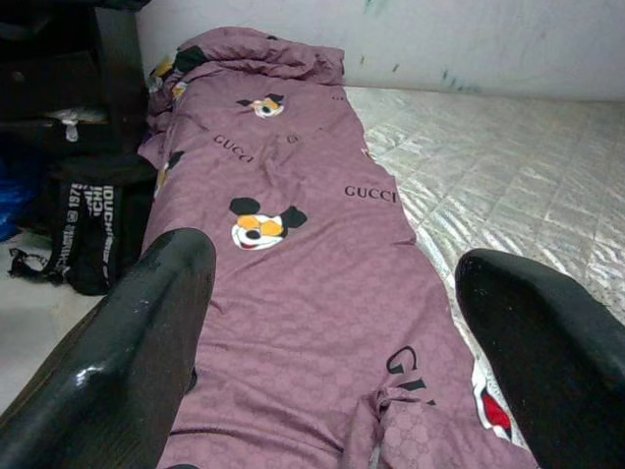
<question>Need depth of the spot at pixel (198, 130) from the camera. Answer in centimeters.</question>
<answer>Somewhere near 88.6 centimeters.</answer>
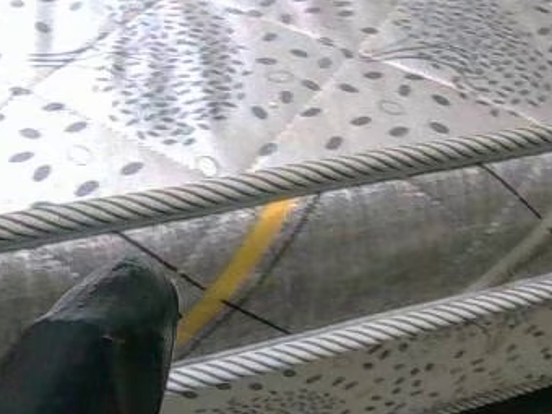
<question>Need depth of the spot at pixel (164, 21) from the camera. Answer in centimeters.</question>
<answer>Somewhere near 32.6 centimeters.</answer>
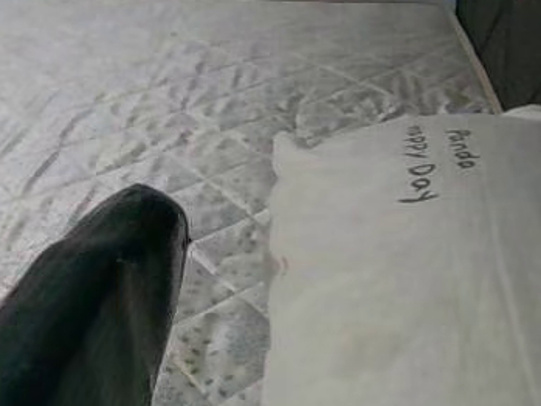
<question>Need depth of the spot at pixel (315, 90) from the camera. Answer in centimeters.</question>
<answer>Somewhere near 103.6 centimeters.</answer>
